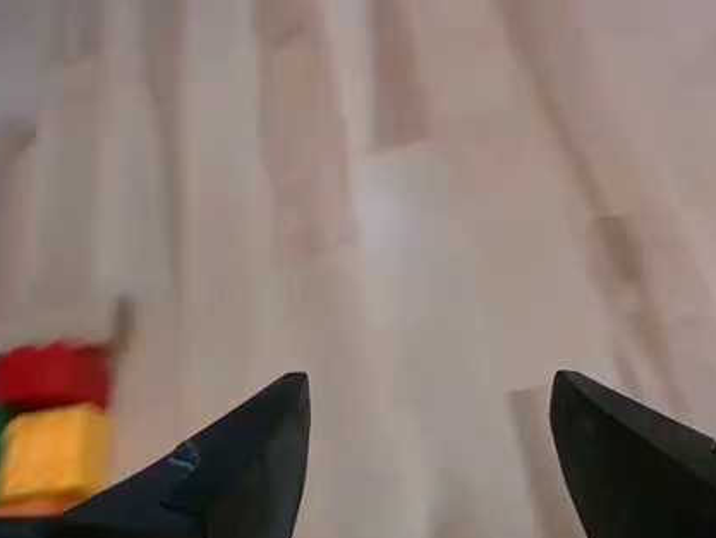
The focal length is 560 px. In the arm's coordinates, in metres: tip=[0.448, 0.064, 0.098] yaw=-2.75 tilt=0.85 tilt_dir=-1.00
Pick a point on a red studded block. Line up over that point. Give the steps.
Red studded block: at (52, 377)
Where the gripper would land: (480, 486)
Gap right in the image: about -0.163 m
Gap up in the image: about 0.040 m
Image right, in the arm's axes = (cos(yaw), sin(yaw)) = (cos(-2.75), sin(-2.75)) = (-0.924, -0.382)
Image up, in the arm's axes = (-sin(yaw), cos(yaw)) = (0.382, -0.924)
Move = gap right * image right + gap up * image up = -0.163 * (-0.924, -0.382) + 0.040 * (0.382, -0.924) = (0.166, 0.025) m
Goal = tip + move = (0.448, 0.064) + (0.166, 0.025) = (0.614, 0.089) m
Length of the move = sqrt(0.166^2 + 0.025^2) = 0.168 m
Lined up before the move (within 0.02 m)? 0.168 >= 0.02, so no
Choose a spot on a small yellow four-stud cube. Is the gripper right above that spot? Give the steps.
Small yellow four-stud cube: at (55, 439)
Where the gripper would land: (480, 486)
Gap right in the image: about -0.160 m
Gap up in the image: about 0.018 m
Image right, in the arm's axes = (cos(yaw), sin(yaw)) = (cos(-2.75), sin(-2.75)) = (-0.924, -0.382)
Image up, in the arm's axes = (-sin(yaw), cos(yaw)) = (0.382, -0.924)
Move = gap right * image right + gap up * image up = -0.160 * (-0.924, -0.382) + 0.018 * (0.382, -0.924) = (0.155, 0.044) m
Goal = tip + move = (0.448, 0.064) + (0.155, 0.044) = (0.603, 0.108) m
Length of the move = sqrt(0.155^2 + 0.044^2) = 0.161 m
Lined up (within 0.02 m)? 0.161 >= 0.02, so no
